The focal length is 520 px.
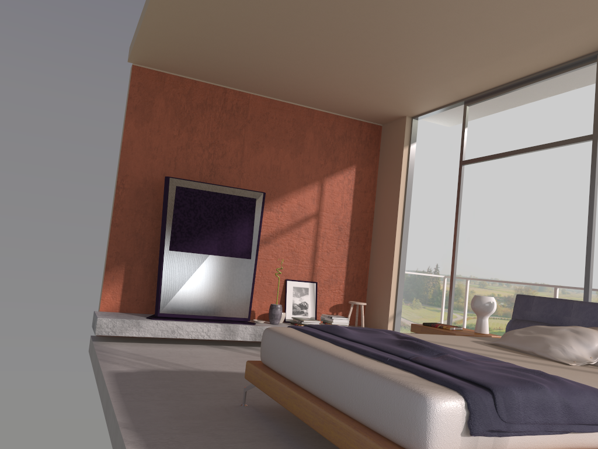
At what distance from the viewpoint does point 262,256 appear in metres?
6.66

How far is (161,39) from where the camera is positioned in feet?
17.4

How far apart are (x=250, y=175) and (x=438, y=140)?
1857 cm

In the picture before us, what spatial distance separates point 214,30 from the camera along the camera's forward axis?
497 cm

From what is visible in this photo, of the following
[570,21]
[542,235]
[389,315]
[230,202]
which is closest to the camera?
[570,21]

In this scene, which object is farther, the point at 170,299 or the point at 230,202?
the point at 230,202

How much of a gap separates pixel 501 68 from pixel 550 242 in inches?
747

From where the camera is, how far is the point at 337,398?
2529 mm

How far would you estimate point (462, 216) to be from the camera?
2293cm

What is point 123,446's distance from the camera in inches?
106

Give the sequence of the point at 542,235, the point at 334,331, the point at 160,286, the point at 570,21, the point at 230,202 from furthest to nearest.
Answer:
1. the point at 542,235
2. the point at 230,202
3. the point at 160,286
4. the point at 570,21
5. the point at 334,331

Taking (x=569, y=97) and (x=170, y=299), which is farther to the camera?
(x=569, y=97)

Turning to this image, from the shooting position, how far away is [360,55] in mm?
5198

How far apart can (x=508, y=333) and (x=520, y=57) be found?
2653mm

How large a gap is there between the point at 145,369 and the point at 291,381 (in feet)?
6.06

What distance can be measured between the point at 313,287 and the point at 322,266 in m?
0.31

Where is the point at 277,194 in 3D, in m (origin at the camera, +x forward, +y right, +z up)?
(6.77, -0.29, 0.39)

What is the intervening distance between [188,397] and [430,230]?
20674 mm

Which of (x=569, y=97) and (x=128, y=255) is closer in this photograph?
(x=128, y=255)

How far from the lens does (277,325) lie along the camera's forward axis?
6.20 metres

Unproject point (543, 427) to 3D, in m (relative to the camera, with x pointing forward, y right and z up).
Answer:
(2.16, 1.02, -0.85)

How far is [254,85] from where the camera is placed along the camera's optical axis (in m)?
6.39

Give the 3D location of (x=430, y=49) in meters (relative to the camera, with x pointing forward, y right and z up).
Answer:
(4.90, 1.25, 1.65)
